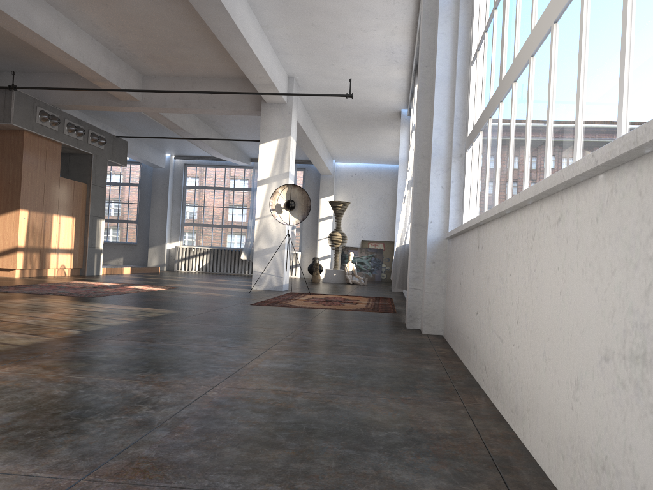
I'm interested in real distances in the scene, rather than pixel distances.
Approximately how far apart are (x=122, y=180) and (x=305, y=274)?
7.27m

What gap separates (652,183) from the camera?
41.8 inches

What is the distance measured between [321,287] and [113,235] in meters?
10.6

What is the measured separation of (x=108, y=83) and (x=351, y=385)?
9008 mm

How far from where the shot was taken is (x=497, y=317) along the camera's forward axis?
2.49m

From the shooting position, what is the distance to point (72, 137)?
11.8m

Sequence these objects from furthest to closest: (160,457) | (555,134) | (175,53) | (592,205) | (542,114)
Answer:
(175,53), (542,114), (555,134), (160,457), (592,205)

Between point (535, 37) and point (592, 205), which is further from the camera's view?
point (535, 37)

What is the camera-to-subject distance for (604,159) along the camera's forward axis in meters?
1.20

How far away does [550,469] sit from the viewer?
5.27ft

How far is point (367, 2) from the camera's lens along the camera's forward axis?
732cm

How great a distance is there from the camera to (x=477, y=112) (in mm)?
4233

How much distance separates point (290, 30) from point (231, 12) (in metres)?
1.67

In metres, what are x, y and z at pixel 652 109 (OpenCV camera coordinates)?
(0.71, -0.35, 1.34)

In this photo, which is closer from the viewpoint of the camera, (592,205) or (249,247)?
(592,205)

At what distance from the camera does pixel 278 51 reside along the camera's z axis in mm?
9237

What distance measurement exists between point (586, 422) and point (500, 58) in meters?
2.55

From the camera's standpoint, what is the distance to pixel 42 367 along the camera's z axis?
2754 millimetres

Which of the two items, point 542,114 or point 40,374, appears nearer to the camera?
point 542,114

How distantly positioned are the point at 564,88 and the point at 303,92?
32.5 feet

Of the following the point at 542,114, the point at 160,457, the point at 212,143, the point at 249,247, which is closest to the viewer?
the point at 160,457

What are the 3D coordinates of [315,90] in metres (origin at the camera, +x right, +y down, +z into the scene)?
(-0.69, -3.32, 11.21)

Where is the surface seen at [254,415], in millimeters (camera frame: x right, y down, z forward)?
(-357, 587, 2095)
